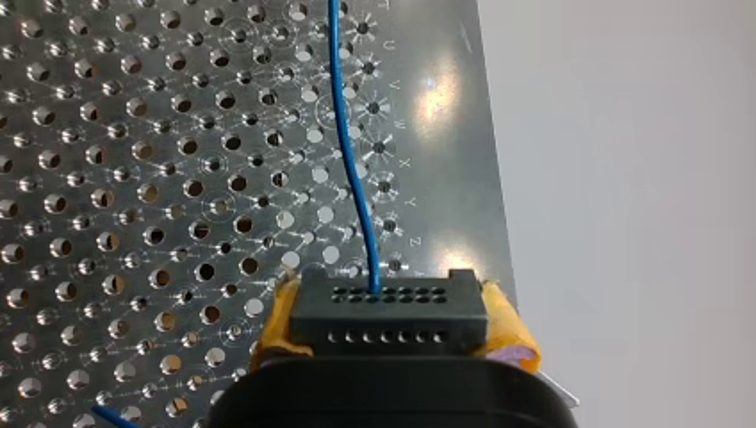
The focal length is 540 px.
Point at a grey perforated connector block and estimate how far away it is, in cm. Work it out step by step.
Location: (423, 318)
Endpoints: (293, 312), (484, 312)
Size in pixels = 484 - 293 = 191 px
Physical size ≈ 3.9 cm
Distance from the camera = focal length · physical size / size in pixels = 540 · 3.9 / 191 = 11.0 cm
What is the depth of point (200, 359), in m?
0.250
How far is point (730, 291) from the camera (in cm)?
30.8
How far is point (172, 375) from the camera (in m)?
0.248
